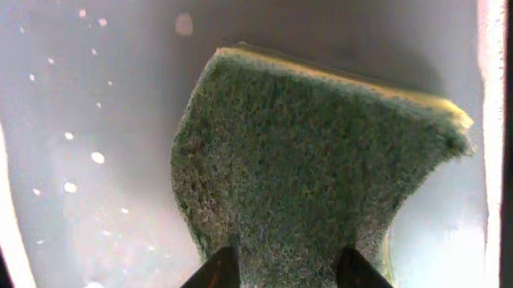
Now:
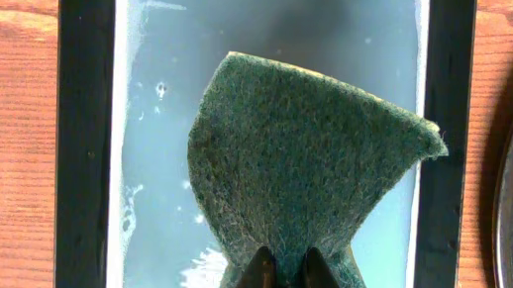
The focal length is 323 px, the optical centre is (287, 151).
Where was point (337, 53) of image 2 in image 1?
[328, 40]
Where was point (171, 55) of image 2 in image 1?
[54, 93]
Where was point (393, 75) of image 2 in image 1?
[438, 63]
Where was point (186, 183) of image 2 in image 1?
[131, 278]
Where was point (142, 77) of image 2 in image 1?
[21, 136]
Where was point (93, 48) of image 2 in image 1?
out of view
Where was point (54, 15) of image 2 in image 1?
out of view
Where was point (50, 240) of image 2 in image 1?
out of view
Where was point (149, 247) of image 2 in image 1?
out of view
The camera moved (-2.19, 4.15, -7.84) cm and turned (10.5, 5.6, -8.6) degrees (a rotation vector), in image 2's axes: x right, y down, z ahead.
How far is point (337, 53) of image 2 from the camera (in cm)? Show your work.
Same point in image 1: (328, 40)
Lens distortion: small
Corrected for the turn = (328, 40) rotated by (-10.5, -5.6, 8.6) degrees = (306, 108)
Shift in y = 108 − 53 = 55 px
Pixels from centre = 108 − 151 = -43 px
Depth = (focal length × move down − pixels from centre × move ahead) ÷ shift = (323 × 4.15 − (-43) × (-7.84)) ÷ 55 = (1340.45 − 337.12) ÷ 55 = 1003.33 ÷ 55 = 18.2 cm
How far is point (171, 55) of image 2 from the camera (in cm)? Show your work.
Same point in image 1: (54, 93)
Lens distortion: small
Corrected for the turn = (54, 93) rotated by (-10.5, -5.6, 8.6) degrees = (17, 112)
Shift in x = 17 − 171 = -154 px
Pixels from centre = 17 − 287 = -270 px
Depth = (focal length × move right − pixels from centre × move ahead) ÷ shift = (323 × (-2.19) − (-270) × (-7.84)) ÷ (-154) = (-707.37 − 2116.8) ÷ (-154) = -2824.17 ÷ (-154) = 18.3 cm
